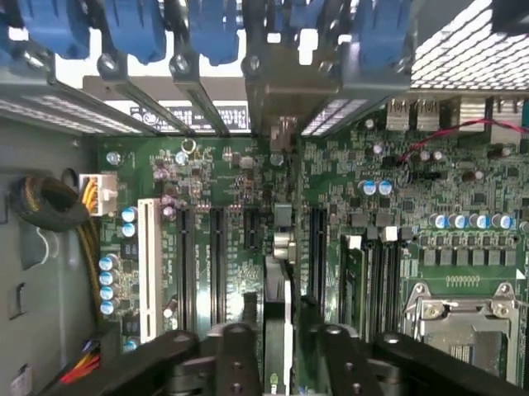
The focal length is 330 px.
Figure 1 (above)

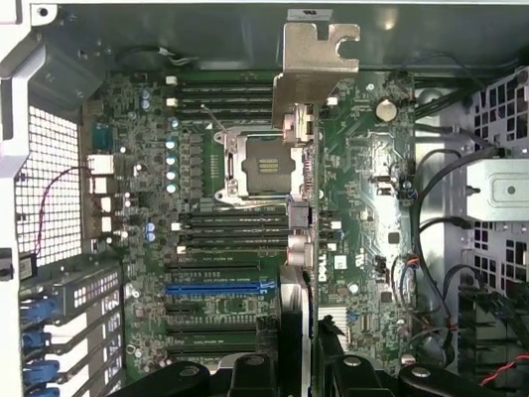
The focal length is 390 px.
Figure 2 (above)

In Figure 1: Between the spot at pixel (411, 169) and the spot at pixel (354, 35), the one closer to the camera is the spot at pixel (354, 35).
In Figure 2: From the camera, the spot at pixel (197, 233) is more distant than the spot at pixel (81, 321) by 3.0 in.
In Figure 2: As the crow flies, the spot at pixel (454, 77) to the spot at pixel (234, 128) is 8.8 in.
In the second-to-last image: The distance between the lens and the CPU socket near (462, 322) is 8.1 in.
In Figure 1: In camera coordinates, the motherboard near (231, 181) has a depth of 7.9 in.
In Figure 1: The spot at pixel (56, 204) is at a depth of 5.9 in.
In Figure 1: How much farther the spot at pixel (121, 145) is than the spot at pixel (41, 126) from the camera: 1.7 in.
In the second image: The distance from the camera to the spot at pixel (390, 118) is 14.5 in.
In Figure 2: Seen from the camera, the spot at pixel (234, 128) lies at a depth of 14.8 in.
